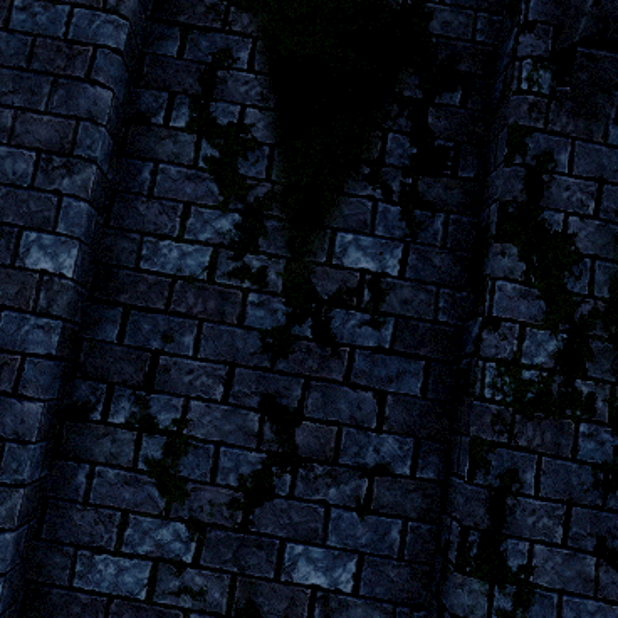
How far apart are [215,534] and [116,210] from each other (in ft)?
5.51

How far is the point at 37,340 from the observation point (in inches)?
89.4

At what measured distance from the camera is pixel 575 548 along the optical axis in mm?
2406

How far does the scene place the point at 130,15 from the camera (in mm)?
2573

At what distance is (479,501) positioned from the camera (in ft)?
7.84

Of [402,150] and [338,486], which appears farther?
[402,150]

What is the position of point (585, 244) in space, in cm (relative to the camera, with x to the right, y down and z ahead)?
(126, -29, 261)

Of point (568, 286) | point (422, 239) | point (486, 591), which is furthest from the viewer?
point (422, 239)

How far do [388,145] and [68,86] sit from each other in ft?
5.31

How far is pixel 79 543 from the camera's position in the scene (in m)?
2.44

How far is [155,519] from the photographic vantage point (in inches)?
98.3

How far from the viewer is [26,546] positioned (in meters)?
2.36

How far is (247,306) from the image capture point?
2.69 meters

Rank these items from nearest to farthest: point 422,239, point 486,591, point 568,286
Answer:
point 486,591
point 568,286
point 422,239

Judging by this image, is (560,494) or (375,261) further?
(375,261)

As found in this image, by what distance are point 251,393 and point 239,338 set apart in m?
0.28

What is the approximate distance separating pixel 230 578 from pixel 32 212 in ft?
6.35

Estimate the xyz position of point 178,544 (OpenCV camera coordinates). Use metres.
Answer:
(-0.63, 1.12, 2.49)

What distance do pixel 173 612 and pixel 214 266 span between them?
5.45ft

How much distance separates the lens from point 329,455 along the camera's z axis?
2630 mm

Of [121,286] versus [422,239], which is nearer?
[121,286]

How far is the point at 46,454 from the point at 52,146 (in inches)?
56.6

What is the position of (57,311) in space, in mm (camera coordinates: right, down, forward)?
(-1136, 13, 2325)
